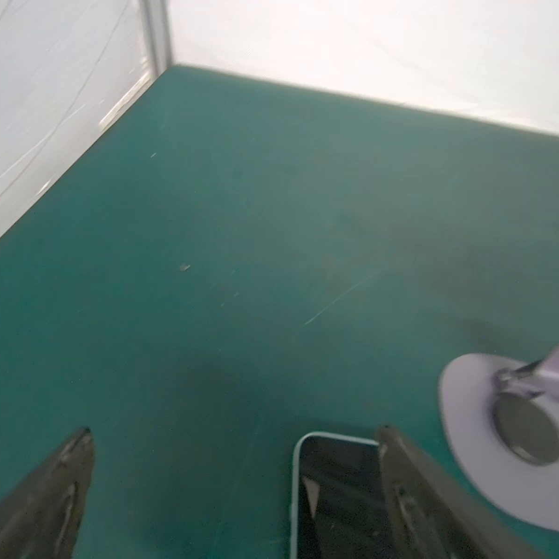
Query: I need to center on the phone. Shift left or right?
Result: right
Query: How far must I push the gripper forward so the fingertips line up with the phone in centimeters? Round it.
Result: 2 cm
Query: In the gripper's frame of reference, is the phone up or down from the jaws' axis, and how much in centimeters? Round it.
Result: down 8 cm
